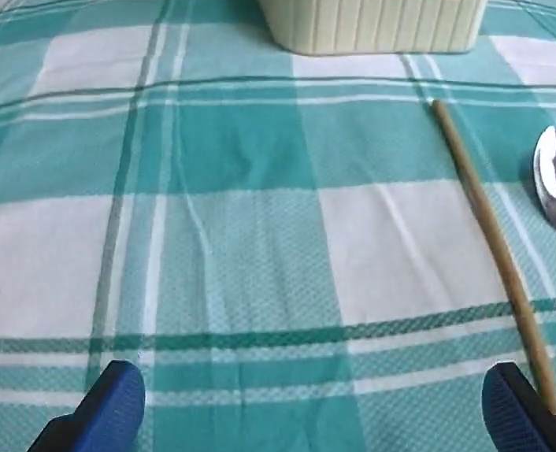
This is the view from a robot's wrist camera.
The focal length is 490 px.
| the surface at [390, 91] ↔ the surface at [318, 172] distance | 90mm |
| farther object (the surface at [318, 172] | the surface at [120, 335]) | The surface at [318, 172] |
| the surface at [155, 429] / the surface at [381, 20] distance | 274mm |
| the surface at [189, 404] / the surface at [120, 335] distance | 39mm |
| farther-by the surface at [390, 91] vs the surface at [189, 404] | 127mm |
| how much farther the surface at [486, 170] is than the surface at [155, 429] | 92mm |
